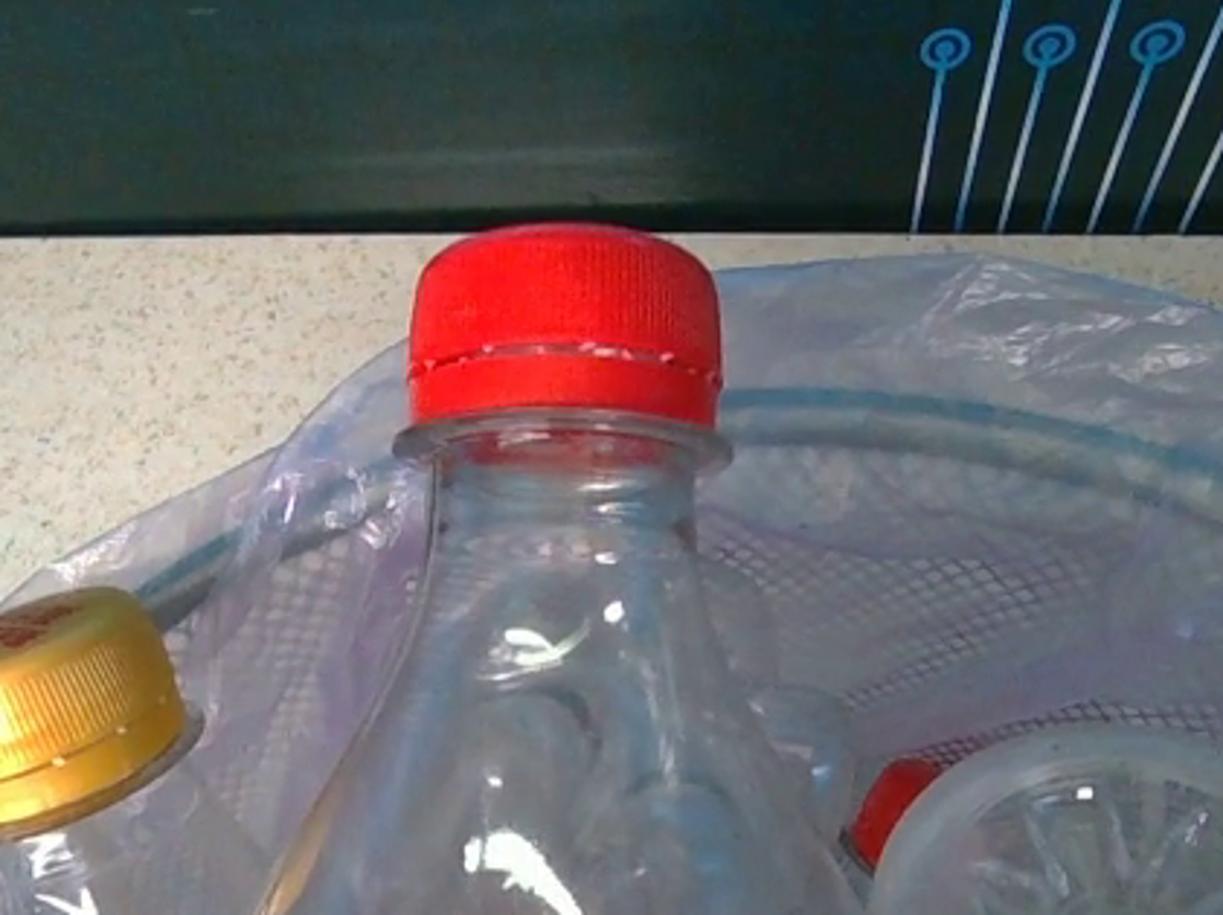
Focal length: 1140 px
If I'm looking through this camera, how far away is the red cap near <544, 312> in cm? Round it. Say it as you would aloud. -> Ten centimetres
Length of the red cap near <544, 312> (longest side) in cm? Round it. Say it as you would aloud. -> Three centimetres
What is the distance between the camera and the yellow cap near <27, 716> in cm? Round it. Say it as you would aloud. -> Twelve centimetres
